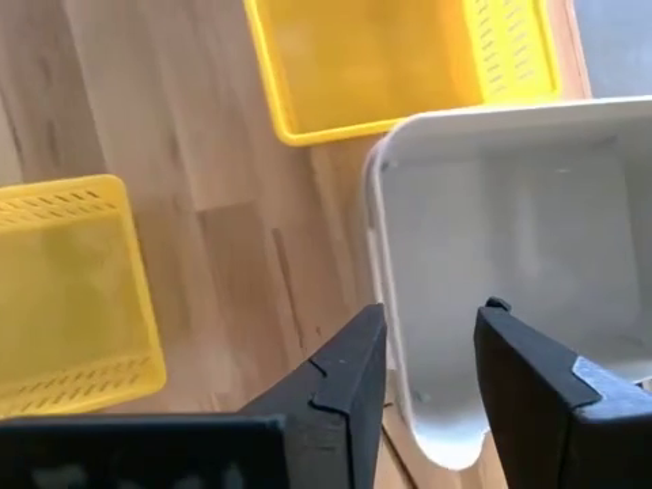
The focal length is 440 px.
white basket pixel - column 587, row 232
